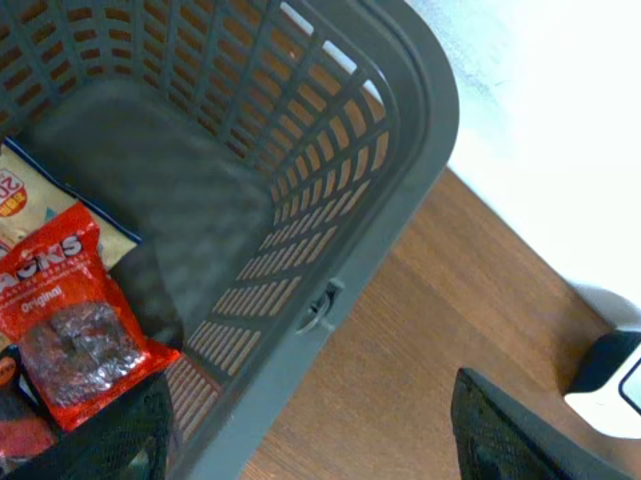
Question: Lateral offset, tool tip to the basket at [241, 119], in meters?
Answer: 0.067 meters to the left

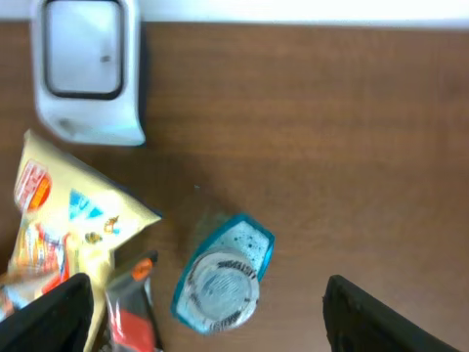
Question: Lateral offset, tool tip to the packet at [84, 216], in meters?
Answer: 0.100 meters to the left

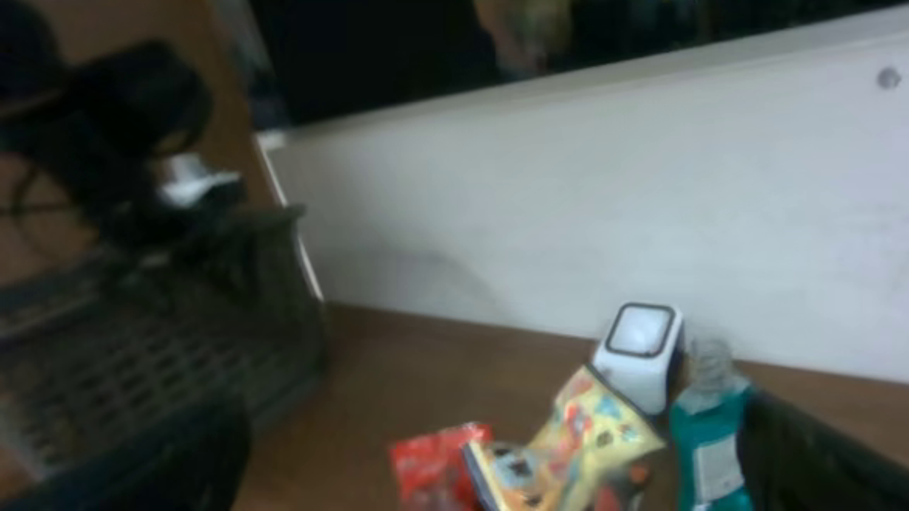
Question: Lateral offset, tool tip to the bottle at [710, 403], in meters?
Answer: 0.164 meters to the right

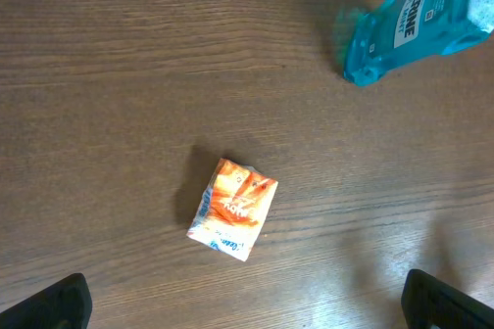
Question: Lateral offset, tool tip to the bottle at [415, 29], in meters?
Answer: 0.117 meters to the right

